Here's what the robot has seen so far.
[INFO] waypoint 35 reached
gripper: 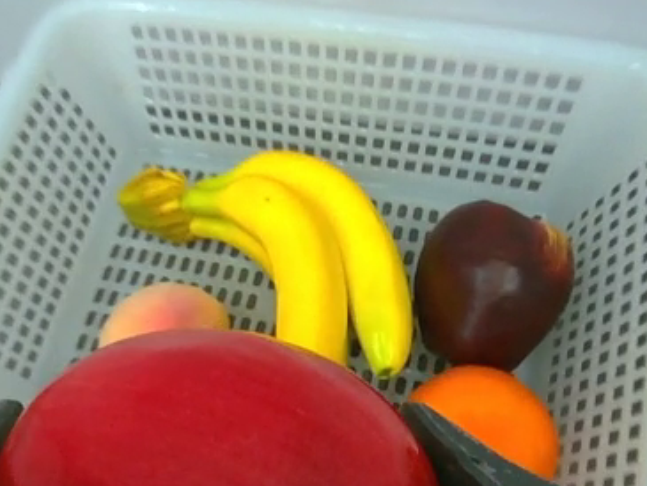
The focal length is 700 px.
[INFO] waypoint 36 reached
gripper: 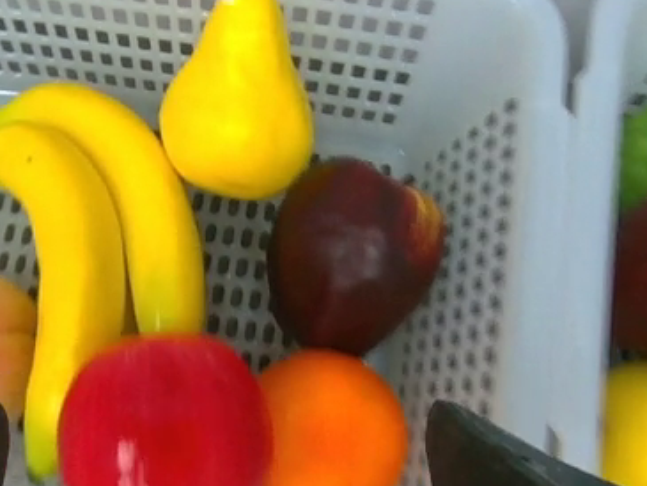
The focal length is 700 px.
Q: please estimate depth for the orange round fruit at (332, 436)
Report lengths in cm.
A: 28.0
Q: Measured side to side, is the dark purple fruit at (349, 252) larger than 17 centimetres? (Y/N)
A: N
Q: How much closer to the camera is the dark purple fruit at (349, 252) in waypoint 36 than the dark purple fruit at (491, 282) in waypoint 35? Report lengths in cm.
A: 4.6
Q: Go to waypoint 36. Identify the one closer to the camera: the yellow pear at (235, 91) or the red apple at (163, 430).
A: red apple
